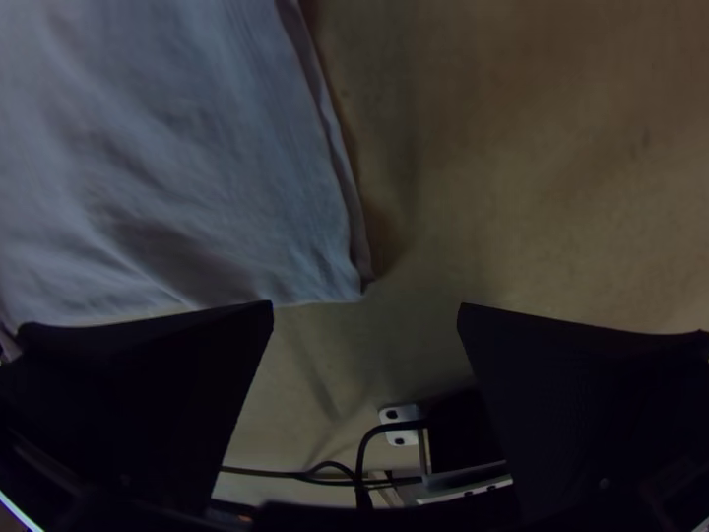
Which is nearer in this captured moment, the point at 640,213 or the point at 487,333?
the point at 487,333

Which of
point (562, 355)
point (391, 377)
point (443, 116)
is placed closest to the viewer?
point (562, 355)

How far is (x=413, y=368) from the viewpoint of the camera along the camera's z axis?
18.9cm

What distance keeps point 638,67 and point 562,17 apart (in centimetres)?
4.8

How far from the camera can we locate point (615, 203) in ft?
0.42

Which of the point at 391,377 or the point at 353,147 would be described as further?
the point at 391,377

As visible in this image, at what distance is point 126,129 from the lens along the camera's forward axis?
0.408 feet

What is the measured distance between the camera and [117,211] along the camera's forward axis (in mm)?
147

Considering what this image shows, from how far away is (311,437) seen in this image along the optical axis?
23.9 cm

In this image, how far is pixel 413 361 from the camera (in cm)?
18.6

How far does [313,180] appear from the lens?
13.4cm

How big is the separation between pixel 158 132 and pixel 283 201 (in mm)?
68

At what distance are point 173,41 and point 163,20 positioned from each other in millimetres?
13

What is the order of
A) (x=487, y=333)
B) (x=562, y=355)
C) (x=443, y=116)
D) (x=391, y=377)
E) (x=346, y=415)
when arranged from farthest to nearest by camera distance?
(x=346, y=415)
(x=391, y=377)
(x=443, y=116)
(x=487, y=333)
(x=562, y=355)

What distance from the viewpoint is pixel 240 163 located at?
131 mm

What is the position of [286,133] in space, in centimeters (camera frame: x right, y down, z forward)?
(-2.7, -5.2, 12.4)

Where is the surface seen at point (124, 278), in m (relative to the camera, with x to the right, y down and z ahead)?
(-0.137, 0.012, 0.169)

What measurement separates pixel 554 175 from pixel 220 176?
14.7 centimetres

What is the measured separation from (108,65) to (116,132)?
0.03 meters

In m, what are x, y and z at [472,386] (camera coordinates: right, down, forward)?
(0.073, 0.078, 0.197)

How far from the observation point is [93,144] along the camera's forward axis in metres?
0.13

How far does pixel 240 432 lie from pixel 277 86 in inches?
9.98

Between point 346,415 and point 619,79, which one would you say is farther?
point 346,415
